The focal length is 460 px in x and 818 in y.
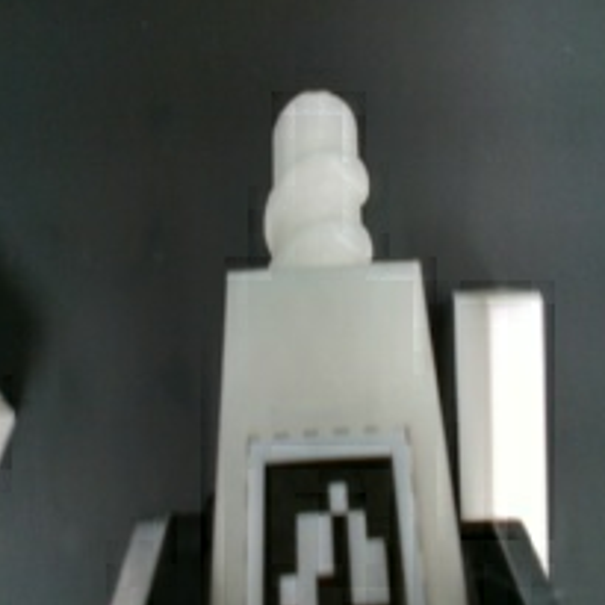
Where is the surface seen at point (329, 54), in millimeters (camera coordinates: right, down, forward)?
(11, -58, 192)

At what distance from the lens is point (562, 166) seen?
20.2 cm

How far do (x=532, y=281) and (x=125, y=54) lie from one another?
0.582 feet

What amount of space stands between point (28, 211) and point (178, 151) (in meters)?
0.060

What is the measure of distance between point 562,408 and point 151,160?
7.22 inches

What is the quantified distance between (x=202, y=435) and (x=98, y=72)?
91 mm

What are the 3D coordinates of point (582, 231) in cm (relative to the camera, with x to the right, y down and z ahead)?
(12.1, -1.7, 20.3)

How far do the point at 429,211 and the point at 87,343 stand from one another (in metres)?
0.143

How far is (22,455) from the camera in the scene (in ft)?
0.609

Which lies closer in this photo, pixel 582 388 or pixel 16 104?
pixel 16 104

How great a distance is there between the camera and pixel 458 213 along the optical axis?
0.198 m

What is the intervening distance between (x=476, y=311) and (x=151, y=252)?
0.129m

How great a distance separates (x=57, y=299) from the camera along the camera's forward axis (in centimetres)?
18.5

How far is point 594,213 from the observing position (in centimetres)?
20.3

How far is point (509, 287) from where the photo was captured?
201mm

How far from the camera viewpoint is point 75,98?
0.604 feet

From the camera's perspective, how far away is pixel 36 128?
18.3 centimetres

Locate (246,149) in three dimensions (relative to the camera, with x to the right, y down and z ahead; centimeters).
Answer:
(-2.3, -3.5, 19.0)

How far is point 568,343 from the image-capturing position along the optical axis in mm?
203
